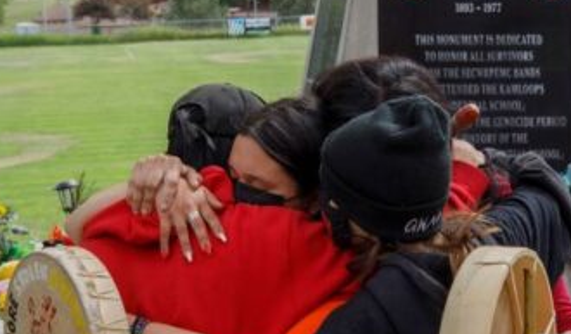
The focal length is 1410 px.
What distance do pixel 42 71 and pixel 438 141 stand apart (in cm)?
4197

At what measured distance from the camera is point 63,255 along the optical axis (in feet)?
8.40

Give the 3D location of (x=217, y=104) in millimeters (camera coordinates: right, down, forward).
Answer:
(-153, -140, 3219)

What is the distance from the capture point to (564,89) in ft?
22.4

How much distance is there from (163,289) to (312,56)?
455cm

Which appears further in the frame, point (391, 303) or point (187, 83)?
point (187, 83)

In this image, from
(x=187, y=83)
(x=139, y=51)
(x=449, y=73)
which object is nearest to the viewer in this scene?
(x=449, y=73)

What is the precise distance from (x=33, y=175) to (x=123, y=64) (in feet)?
83.5

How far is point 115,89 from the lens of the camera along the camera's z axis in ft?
118

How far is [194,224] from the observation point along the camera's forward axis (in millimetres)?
2616

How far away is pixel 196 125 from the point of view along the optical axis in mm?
3212

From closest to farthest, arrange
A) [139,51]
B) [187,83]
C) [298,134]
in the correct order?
[298,134]
[187,83]
[139,51]

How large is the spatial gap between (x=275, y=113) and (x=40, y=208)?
568 inches

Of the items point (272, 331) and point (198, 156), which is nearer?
point (272, 331)

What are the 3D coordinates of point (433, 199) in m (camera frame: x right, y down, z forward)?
(0.27, 0.06, 2.55)

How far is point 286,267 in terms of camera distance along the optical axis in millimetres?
2638

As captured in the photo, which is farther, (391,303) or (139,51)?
(139,51)

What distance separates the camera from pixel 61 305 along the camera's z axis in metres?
2.57

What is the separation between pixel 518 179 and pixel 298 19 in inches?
2951

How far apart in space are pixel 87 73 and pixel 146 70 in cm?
186

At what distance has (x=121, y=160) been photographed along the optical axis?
21.9m

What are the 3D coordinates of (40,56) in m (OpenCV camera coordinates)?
(-8.83, -3.98, 52.14)

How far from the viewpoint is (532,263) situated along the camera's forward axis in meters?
2.62
